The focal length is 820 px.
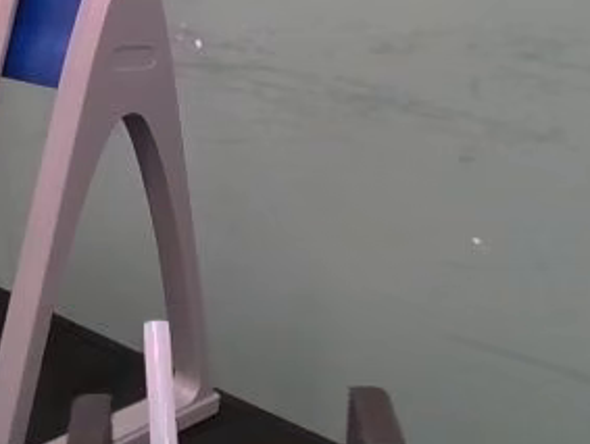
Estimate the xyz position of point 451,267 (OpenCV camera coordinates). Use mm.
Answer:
(130, 37, 729)

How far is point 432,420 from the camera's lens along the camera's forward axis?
0.770 meters

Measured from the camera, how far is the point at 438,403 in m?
0.762

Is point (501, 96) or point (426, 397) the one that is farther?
point (426, 397)

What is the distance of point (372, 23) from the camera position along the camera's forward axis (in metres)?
0.727

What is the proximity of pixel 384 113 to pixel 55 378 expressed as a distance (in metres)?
0.368

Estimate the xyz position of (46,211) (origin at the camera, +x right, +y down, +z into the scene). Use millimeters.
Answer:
(-119, -5, 386)

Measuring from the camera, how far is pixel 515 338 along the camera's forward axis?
70.8 cm

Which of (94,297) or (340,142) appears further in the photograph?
(94,297)

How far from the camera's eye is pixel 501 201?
692mm

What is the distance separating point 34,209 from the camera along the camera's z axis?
15.37 inches

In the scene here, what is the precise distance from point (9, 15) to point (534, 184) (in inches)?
17.10

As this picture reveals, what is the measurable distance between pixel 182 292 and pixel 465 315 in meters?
0.328

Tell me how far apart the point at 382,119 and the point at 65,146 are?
40.7cm

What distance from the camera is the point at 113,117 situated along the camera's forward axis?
1.301 feet

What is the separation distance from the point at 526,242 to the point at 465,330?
97mm

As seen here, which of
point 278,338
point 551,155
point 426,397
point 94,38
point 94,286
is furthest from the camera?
point 94,286

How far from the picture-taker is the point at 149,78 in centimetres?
40.7

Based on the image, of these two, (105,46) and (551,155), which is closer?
(105,46)

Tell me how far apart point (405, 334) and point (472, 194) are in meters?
0.146

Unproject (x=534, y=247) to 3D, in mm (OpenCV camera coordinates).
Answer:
(187, 18, 683)

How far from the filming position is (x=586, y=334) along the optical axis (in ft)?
2.214

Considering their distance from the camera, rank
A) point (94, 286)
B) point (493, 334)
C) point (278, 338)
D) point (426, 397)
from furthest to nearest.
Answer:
point (94, 286)
point (278, 338)
point (426, 397)
point (493, 334)
